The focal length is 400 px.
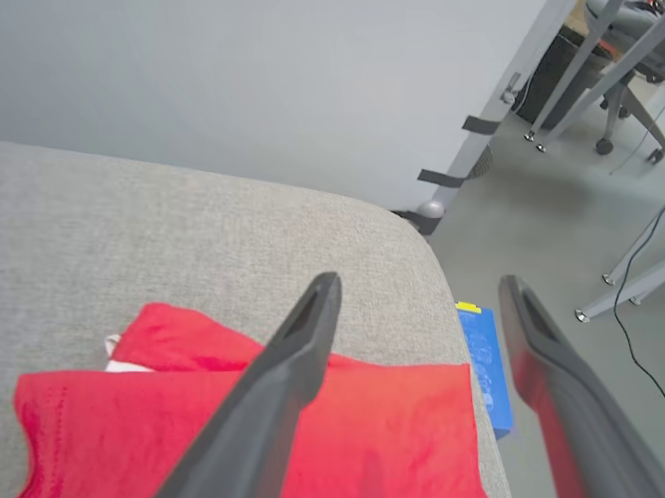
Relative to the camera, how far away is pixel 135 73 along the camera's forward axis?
1.423 ft

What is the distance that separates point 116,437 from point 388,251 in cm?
24.0

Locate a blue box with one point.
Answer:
(486, 365)

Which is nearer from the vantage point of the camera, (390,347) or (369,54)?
(390,347)

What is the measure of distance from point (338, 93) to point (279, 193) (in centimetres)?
15.8

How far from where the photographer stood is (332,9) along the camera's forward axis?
37.9 centimetres

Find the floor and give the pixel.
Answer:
(618,381)

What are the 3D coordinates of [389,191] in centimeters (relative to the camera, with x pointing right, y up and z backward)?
(8.1, 8.1, -56.3)

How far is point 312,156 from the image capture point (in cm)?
51.3

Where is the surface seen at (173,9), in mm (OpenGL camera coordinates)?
(-143, 217, -386)

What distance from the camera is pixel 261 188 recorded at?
0.361 m

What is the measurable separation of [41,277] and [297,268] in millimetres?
146

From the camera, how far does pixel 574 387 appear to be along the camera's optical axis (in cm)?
6.8

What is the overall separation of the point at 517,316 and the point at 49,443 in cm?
18.1

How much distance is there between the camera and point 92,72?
434mm

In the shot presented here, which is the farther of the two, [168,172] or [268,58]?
[268,58]

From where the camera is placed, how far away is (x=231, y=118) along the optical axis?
1.548ft

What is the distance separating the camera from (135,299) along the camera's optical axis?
253mm

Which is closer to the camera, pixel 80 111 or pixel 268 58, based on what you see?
pixel 268 58
